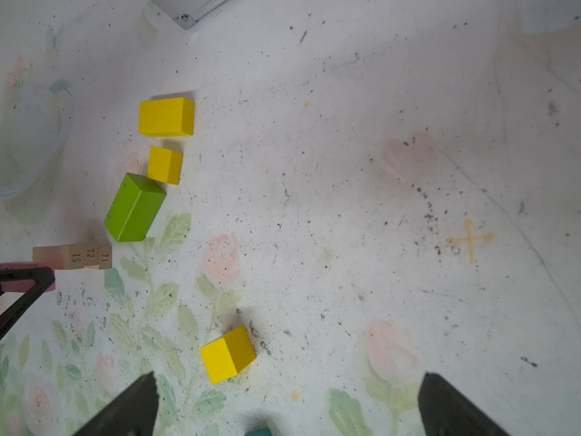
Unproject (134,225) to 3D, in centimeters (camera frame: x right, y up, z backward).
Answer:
(-16.0, -0.8, -27.5)

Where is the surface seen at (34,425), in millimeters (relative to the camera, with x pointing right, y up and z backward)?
(-394, -297, -391)

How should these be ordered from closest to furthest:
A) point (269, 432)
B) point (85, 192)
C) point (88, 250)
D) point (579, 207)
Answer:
point (579, 207) → point (269, 432) → point (88, 250) → point (85, 192)

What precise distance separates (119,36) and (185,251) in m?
0.249

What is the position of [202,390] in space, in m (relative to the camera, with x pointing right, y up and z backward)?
(-0.088, -0.160, -0.258)

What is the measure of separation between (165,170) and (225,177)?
6.2 cm

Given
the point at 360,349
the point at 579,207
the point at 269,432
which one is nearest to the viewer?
the point at 579,207

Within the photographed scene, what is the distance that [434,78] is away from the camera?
0.185 metres

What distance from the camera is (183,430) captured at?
267 mm

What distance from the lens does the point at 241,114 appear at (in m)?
0.249

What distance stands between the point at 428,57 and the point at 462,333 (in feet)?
0.565

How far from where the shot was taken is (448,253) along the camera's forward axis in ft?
0.580

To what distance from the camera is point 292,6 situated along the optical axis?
0.231 metres

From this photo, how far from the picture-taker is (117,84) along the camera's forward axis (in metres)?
0.322

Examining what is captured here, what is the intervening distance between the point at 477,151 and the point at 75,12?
0.480 meters

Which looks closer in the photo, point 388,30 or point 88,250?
point 388,30

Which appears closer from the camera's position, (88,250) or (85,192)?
(88,250)

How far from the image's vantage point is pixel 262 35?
9.54 inches

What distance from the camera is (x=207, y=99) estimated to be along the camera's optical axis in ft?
0.870

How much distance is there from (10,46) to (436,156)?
0.618 m

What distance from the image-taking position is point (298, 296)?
21.9cm

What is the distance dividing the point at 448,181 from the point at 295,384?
0.186 meters
